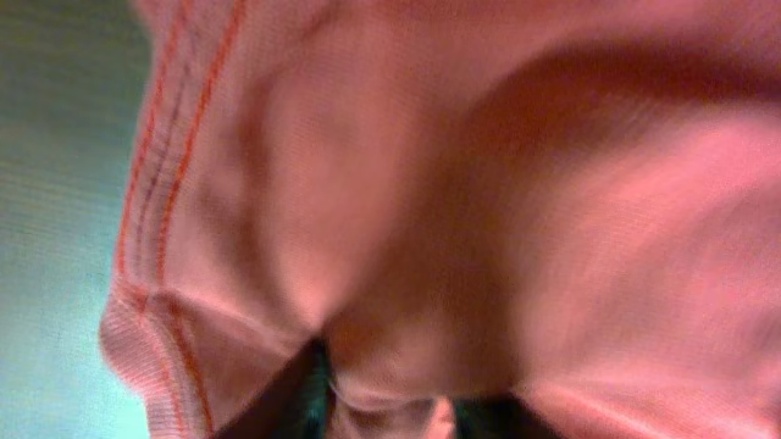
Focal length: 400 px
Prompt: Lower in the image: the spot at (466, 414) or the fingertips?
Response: In the image, the spot at (466, 414) appears lower than the fingertips.

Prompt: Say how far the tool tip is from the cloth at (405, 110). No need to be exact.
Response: The gap between the jaw tips and the cloth at (405, 110) is about 6 cm.

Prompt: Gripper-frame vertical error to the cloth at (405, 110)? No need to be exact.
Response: The gripper's vertical error to the cloth at (405, 110), expressed in its own frame, is 6 cm up.

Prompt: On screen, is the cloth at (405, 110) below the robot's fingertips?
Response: No.

